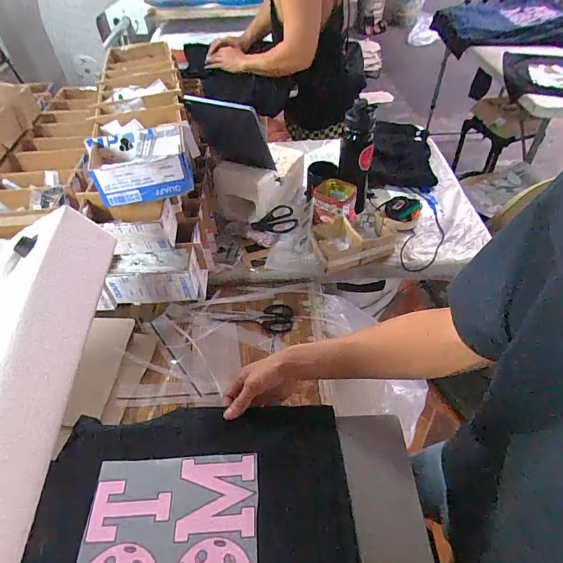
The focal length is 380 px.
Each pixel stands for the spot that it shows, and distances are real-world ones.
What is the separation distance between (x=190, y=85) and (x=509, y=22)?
196.8 cm

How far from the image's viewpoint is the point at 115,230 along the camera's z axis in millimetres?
635

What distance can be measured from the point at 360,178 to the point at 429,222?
8.59 inches

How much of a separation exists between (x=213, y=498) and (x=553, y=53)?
2223mm

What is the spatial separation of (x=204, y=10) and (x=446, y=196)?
1.352 metres

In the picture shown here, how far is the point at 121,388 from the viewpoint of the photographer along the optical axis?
0.716 metres

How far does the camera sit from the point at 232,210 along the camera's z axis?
931 millimetres

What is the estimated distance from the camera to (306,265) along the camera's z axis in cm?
87.9

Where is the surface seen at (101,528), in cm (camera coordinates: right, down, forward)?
(-22.1, 30.3, 46.4)

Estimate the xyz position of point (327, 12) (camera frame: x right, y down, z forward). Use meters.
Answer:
(0.146, -0.849, 1.194)

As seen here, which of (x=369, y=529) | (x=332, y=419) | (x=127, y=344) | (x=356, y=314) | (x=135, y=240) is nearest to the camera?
(x=369, y=529)

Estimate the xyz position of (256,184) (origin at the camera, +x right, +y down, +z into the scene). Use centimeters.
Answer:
(-5.7, -22.5, 87.8)

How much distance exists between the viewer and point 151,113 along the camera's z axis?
0.715 m

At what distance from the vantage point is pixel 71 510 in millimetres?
477

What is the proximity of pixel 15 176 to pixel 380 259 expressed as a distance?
77.9 centimetres

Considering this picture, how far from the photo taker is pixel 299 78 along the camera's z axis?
4.055ft

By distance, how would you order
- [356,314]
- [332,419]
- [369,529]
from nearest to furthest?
[369,529], [332,419], [356,314]

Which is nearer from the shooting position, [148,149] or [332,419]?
[332,419]

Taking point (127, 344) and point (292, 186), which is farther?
point (292, 186)

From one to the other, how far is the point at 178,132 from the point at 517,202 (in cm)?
113.5

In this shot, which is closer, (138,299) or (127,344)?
(138,299)

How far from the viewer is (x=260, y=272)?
874mm

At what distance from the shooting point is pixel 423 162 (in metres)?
1.139
